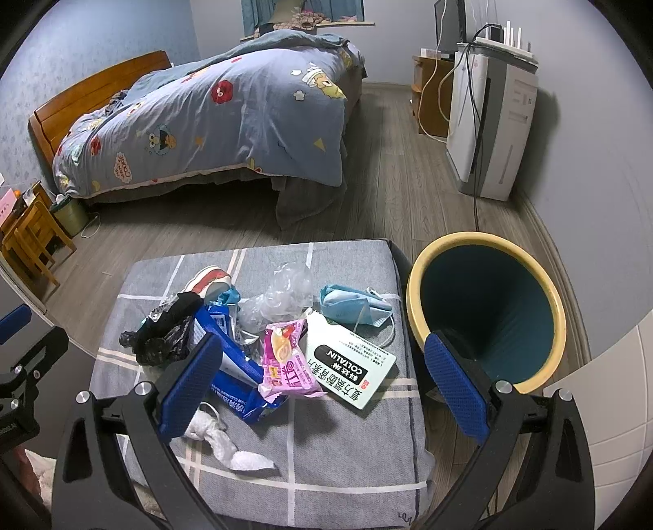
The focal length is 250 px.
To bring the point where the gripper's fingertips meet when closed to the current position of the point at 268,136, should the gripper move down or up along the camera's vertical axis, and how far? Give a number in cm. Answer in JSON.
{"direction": "up", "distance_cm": 37.6}

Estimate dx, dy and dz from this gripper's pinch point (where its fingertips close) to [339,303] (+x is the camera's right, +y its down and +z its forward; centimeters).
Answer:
(1.7, 0.5, 15.5)

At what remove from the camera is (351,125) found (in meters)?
1.413

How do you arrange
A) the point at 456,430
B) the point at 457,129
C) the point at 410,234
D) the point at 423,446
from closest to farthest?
the point at 423,446
the point at 456,430
the point at 410,234
the point at 457,129

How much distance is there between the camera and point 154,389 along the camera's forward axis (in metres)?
0.061

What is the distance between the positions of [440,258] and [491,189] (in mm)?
730

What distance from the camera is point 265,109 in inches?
21.43

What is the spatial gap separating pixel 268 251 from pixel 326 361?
217 millimetres

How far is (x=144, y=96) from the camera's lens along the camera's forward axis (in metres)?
0.774

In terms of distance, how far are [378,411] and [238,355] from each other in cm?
16.4

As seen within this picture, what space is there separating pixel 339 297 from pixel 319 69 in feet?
1.994

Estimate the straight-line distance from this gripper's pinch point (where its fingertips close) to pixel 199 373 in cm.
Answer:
6.8

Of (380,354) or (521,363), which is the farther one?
(521,363)

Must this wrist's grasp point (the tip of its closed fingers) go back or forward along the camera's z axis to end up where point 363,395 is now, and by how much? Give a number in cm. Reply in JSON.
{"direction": "forward", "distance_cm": 10.7}

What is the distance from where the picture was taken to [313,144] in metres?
0.584

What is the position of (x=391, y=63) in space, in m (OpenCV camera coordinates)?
(0.790, -2.366, 2.122)

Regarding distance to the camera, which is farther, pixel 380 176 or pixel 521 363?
pixel 380 176

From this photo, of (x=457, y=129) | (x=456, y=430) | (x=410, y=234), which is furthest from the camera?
(x=457, y=129)

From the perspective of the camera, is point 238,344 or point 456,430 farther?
point 456,430

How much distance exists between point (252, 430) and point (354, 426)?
0.375 ft

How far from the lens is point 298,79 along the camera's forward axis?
50.2 cm

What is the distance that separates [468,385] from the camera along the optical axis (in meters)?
0.068

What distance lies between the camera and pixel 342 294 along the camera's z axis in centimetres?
29.0

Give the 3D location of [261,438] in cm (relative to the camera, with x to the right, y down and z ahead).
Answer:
(-6.9, 19.2, 22.7)

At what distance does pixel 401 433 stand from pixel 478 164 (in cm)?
91.3

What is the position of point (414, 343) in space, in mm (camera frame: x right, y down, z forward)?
(116, 98, 294)

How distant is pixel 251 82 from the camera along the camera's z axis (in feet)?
1.701
